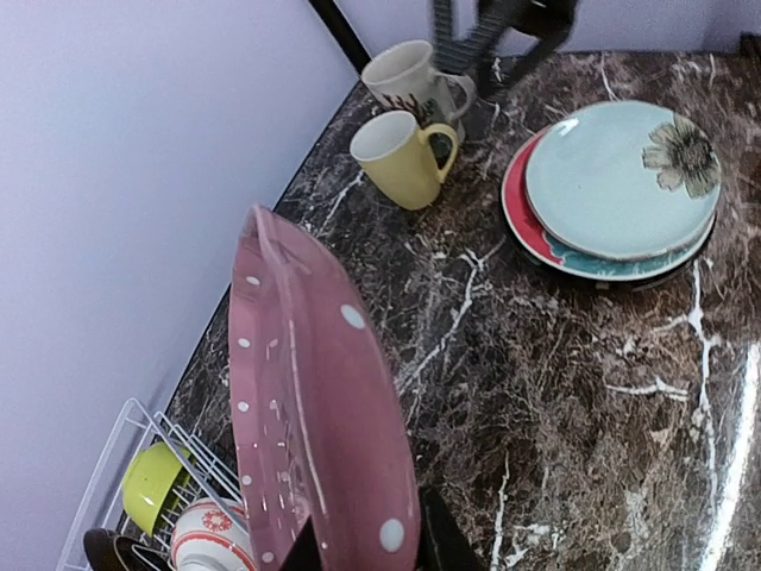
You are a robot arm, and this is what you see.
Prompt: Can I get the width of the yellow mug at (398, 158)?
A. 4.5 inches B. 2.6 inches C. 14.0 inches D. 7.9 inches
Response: A

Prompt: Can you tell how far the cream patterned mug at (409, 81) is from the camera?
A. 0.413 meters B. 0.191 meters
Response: A

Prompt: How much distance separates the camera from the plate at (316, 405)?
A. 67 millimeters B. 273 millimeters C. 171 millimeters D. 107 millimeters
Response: A

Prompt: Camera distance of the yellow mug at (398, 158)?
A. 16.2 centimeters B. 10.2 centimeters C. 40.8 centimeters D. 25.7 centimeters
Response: C

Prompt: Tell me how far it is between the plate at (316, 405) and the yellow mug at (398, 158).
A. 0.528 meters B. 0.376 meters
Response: B

